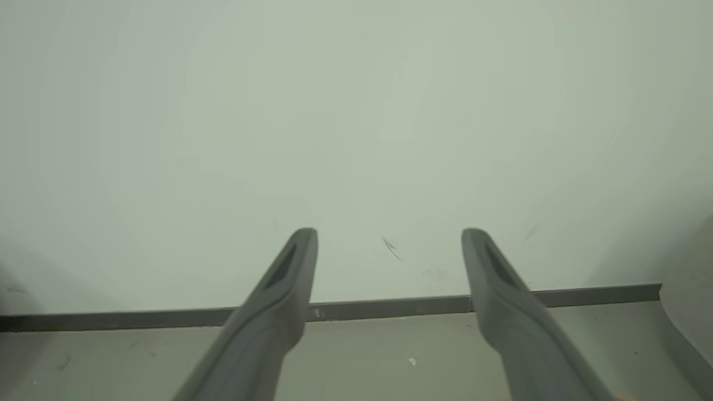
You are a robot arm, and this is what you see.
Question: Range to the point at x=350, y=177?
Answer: approximately 59.5 cm

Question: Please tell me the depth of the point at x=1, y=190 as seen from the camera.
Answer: approximately 63.3 cm

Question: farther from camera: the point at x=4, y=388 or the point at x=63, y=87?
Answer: the point at x=4, y=388

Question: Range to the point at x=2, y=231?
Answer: approximately 67.5 cm

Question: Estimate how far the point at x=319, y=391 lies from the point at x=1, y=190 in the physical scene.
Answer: approximately 61.9 cm

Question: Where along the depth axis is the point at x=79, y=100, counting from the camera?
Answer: approximately 55.3 cm

